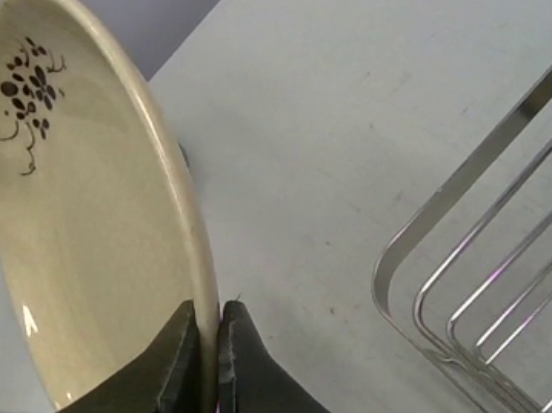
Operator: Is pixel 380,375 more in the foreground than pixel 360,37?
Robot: yep
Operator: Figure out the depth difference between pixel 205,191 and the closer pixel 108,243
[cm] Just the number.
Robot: 27.7
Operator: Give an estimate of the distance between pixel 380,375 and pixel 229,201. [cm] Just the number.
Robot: 18.5
